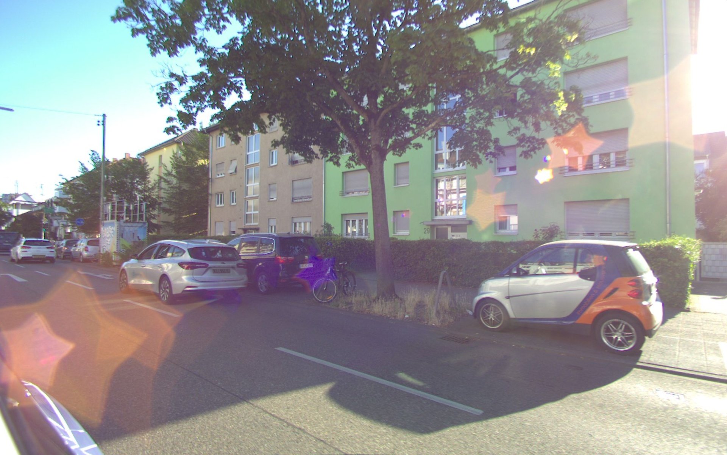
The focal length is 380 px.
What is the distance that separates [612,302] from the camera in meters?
5.28

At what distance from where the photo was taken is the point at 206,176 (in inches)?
1650

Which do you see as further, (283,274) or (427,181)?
(427,181)

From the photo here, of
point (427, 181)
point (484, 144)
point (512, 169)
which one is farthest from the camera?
point (427, 181)

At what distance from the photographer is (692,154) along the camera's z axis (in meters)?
13.5

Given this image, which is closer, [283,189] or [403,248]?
[403,248]

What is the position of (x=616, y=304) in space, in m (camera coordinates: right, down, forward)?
(3.59, 1.05, 5.26)

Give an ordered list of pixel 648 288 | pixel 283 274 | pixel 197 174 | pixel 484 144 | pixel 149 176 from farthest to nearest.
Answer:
pixel 149 176
pixel 197 174
pixel 484 144
pixel 283 274
pixel 648 288

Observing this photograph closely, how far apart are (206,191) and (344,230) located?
19.6 m

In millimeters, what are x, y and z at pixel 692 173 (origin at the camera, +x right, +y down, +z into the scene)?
(11877, -1802, 13417)

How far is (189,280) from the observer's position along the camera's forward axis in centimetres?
788

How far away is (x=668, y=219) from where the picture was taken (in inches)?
545

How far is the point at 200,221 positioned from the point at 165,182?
5425mm

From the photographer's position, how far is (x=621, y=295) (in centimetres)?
519

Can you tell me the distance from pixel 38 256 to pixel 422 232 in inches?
866

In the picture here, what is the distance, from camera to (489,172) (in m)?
18.3

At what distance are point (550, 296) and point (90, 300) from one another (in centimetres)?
1070

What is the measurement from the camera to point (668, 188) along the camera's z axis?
1389 cm

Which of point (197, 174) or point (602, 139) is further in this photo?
point (197, 174)

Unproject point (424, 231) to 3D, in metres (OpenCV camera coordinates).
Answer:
(3.64, 0.25, 20.56)

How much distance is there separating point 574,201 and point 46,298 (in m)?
18.5

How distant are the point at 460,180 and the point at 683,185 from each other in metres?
8.88

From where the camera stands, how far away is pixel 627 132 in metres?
15.0
